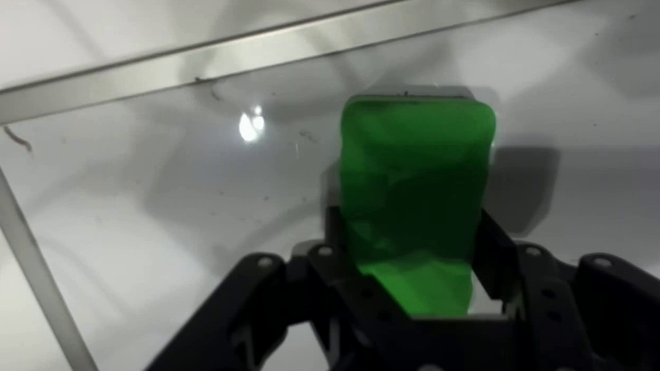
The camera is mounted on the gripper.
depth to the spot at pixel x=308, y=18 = 0.150 m
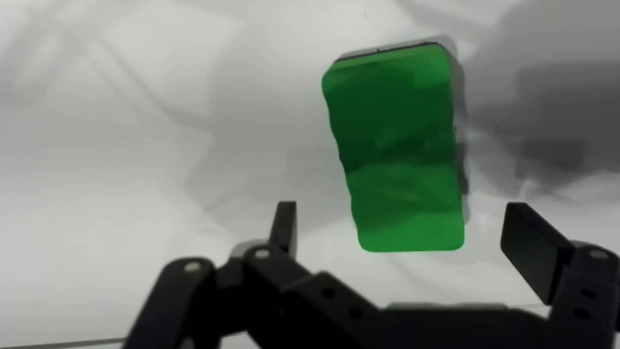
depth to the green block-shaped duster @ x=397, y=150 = 0.178 m
